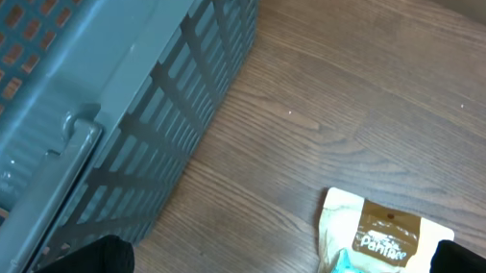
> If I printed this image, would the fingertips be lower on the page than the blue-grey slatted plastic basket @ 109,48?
Yes.
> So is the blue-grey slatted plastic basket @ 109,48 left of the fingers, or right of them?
Left.
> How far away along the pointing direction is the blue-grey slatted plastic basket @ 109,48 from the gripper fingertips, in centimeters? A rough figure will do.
37cm.
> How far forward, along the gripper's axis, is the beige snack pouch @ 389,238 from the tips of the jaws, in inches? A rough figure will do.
8in.
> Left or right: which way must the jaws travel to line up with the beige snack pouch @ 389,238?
Right.
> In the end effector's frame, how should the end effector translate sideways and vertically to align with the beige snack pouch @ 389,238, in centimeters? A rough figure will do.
Right by 13cm / down by 18cm.
